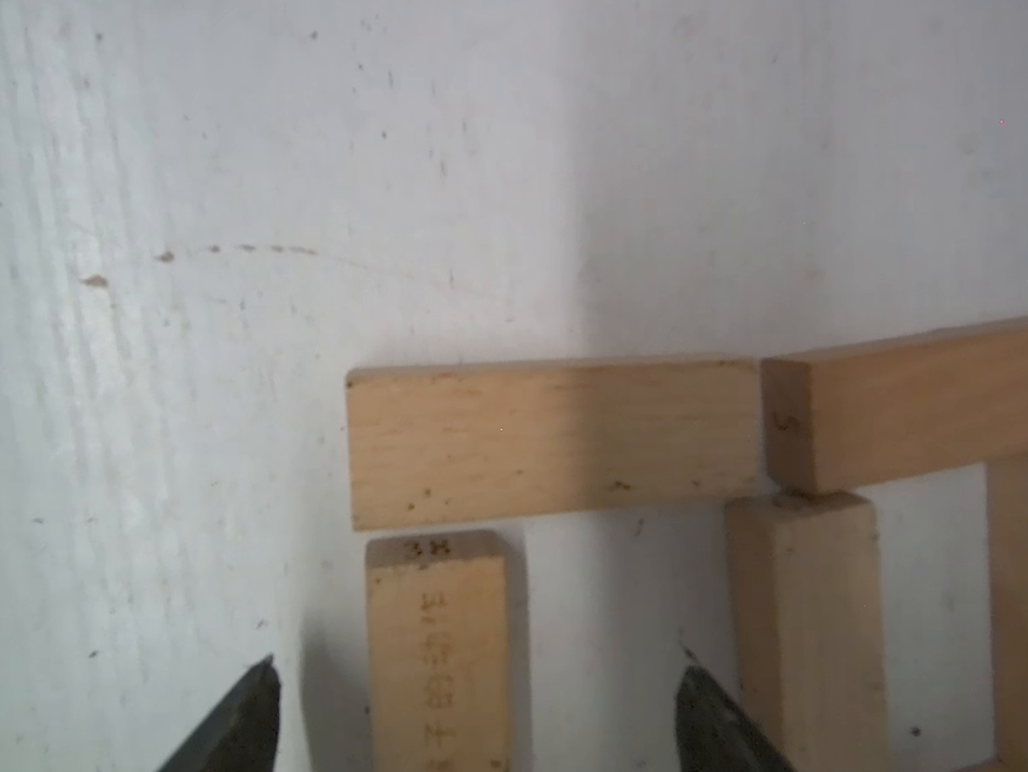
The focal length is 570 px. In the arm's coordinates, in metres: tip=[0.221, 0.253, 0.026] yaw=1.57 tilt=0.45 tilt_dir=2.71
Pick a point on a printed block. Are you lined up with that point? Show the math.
Printed block: at (437, 709)
Spot straight below the gripper: (462, 683)
Gap right in the picture ≈ -0.005 m
Gap up in the picture ≈ -0.004 m
Picture right, in the arm's axes = (cos(yaw), sin(yaw)) = (cos(1.57), sin(1.57)) = (0.001, 1.000)
Picture up, in the arm's axes = (-sin(yaw), cos(yaw)) = (-1.000, 0.001)
Move = gap right × picture right + gap up × picture up = -0.005 × (0.001, 1.000) + (-0.004) × (-1.000, 0.001) = (0.004, -0.005) m
New position = tip + move = (0.221, 0.253) + (0.004, -0.005) = (0.225, 0.248) m
Distance to move = √(0.004² + (-0.005)²) = 0.006 m
Lined up (within 0.02 m)? 0.006 < 0.02, so yes
